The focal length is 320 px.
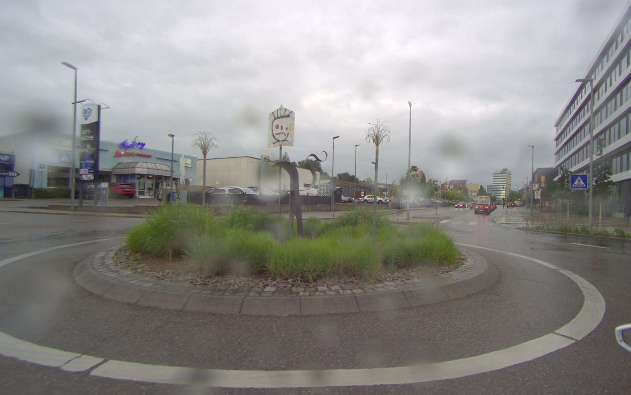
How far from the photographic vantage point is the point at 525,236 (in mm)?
19181

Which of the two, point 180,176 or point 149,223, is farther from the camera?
point 180,176

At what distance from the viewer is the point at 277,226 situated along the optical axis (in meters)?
9.39

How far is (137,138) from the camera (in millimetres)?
38556

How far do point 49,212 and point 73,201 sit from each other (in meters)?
2.28

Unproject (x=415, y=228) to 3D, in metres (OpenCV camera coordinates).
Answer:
(2.49, 0.70, 8.26)

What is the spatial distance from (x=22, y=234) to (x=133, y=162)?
26408mm

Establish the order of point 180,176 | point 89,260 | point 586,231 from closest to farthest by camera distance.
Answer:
point 89,260, point 586,231, point 180,176

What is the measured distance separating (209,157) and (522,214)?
149 feet

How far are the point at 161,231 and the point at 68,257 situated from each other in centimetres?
226

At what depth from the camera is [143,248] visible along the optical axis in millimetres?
7268

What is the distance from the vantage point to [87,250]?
8.04m

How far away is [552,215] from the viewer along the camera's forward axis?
18576 millimetres

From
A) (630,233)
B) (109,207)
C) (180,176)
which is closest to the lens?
(630,233)

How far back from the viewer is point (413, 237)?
23.1 ft

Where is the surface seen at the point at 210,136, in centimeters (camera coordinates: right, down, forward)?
(-272, -154, 824)

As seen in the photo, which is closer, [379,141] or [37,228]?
[379,141]

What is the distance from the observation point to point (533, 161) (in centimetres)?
1906

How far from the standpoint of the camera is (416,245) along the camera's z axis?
6317 millimetres

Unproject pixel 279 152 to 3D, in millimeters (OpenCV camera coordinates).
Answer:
(-1159, -1366, 9730)

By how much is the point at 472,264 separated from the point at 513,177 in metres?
15.9

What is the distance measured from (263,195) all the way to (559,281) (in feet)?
70.0

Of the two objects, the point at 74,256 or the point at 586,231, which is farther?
the point at 586,231
